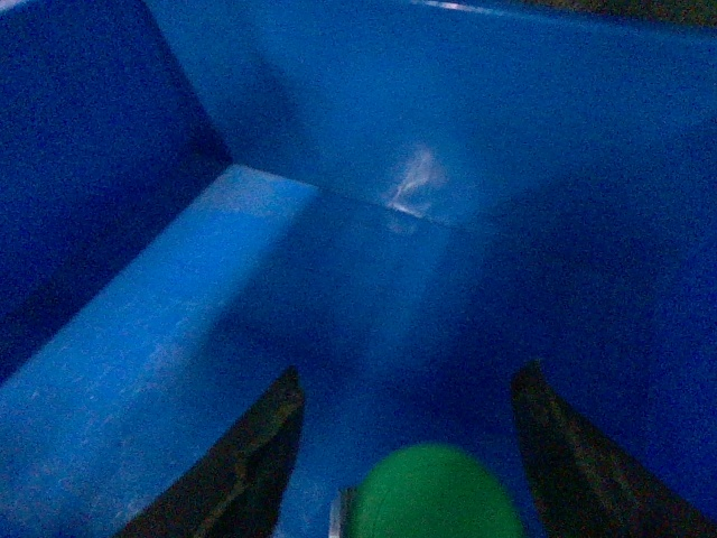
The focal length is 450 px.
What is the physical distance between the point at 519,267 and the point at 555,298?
0.04 m

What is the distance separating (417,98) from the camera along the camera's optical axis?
298 mm

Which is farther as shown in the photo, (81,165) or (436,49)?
(81,165)

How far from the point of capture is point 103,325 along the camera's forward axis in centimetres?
32.2

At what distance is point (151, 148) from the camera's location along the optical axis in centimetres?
39.7

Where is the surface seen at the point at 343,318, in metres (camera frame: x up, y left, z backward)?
(-0.029, 0.015, -0.316)

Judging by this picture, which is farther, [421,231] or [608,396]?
[421,231]

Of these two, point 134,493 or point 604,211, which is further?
point 604,211

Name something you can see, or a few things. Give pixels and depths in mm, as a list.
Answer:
- green button (435,494): 89 mm

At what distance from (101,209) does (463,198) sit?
29.8cm

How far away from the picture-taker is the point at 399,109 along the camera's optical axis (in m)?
0.31

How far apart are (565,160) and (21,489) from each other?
37.8cm

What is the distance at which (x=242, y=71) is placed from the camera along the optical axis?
349mm

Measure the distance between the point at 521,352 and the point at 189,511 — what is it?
0.26 meters

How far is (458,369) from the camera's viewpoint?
28.7cm

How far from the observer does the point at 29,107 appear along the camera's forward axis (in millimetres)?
301

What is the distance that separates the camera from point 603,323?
300 millimetres

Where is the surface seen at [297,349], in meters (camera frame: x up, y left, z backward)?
(-0.048, 0.046, -0.303)
